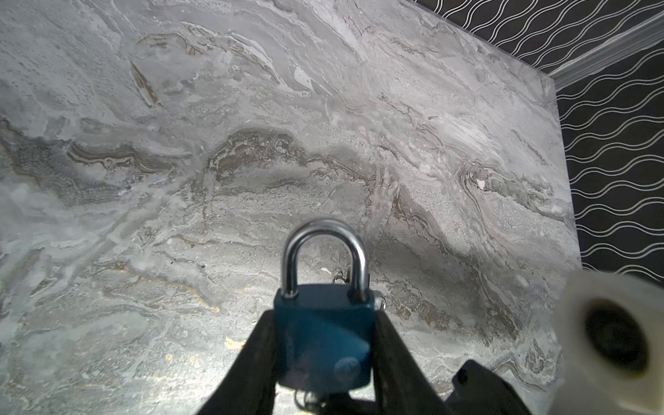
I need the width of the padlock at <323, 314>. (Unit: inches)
1.4
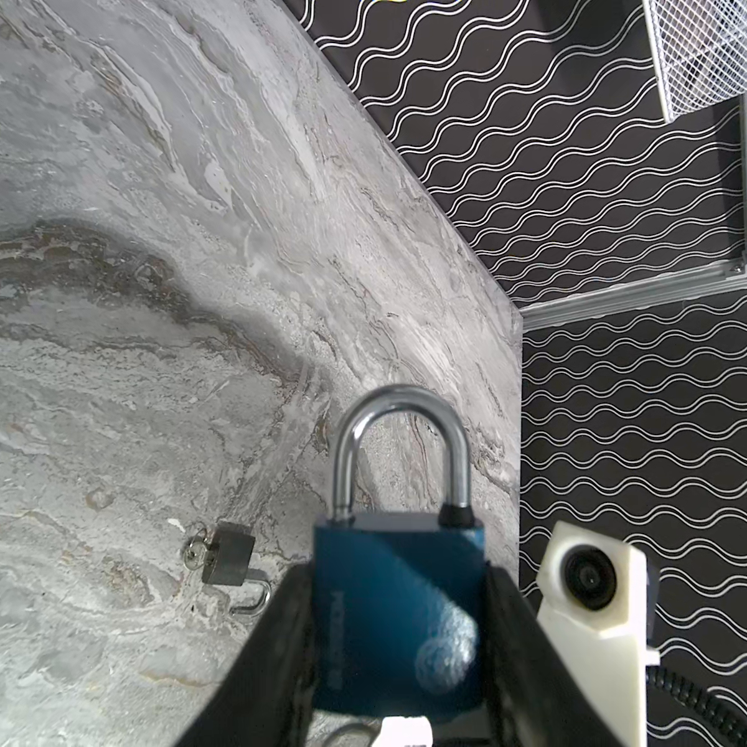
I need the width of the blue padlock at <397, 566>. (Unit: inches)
1.4
